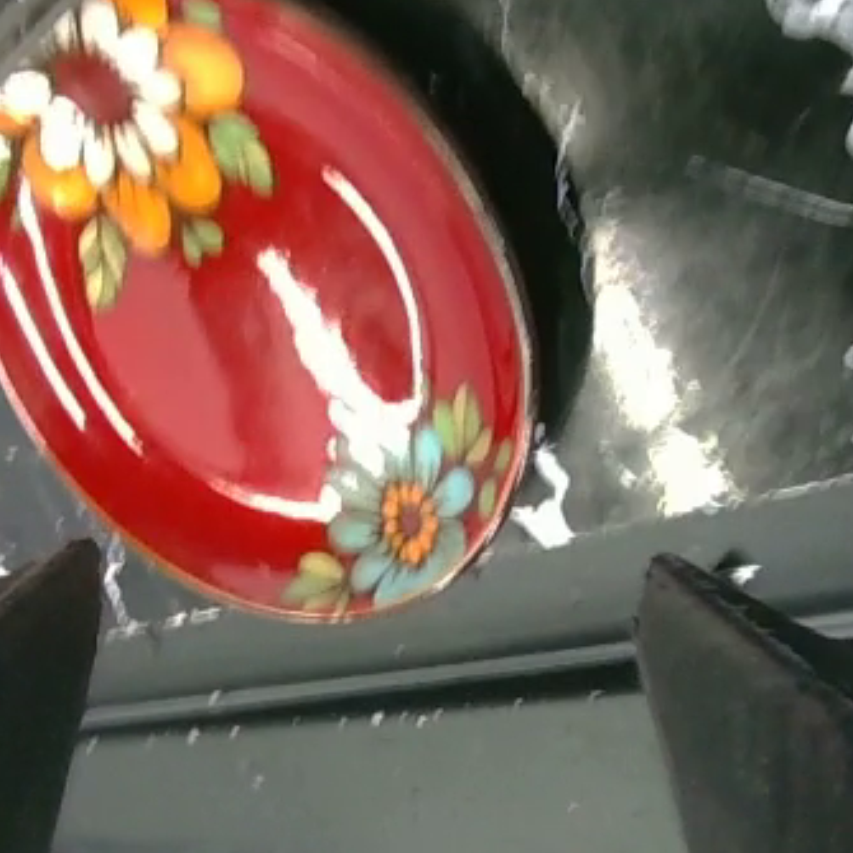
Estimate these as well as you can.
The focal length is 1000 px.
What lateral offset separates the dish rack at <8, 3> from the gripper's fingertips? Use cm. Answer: 8.5 cm to the left.
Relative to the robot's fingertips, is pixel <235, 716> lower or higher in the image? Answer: Lower.
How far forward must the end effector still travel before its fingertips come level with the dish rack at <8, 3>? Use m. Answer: 0.152 m.
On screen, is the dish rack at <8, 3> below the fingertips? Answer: No.
